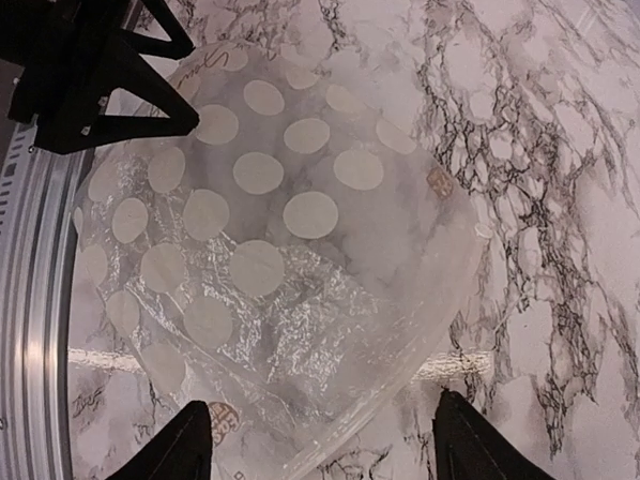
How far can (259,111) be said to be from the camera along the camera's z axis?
221 millimetres

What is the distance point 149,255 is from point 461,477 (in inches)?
7.52

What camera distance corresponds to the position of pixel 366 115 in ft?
0.76

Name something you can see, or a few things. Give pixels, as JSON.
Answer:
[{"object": "zipper strip", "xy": [395, 386]}]

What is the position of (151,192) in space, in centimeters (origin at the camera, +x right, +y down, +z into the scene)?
(-10.2, -2.9, 20.6)

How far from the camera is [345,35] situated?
1.049 ft

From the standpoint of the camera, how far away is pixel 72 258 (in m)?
0.27

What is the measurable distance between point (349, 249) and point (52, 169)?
0.30 m

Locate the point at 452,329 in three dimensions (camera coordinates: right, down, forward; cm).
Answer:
(9.2, 6.3, 24.2)

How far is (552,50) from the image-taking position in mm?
314

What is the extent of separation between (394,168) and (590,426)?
10.12 inches

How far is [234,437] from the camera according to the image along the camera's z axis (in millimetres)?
225

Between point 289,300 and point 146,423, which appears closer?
point 289,300

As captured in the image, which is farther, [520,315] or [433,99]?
[433,99]

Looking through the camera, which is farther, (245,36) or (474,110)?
(245,36)

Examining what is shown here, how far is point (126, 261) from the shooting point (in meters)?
0.20

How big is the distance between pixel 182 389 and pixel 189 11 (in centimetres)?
38.3

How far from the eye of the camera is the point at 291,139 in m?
0.22
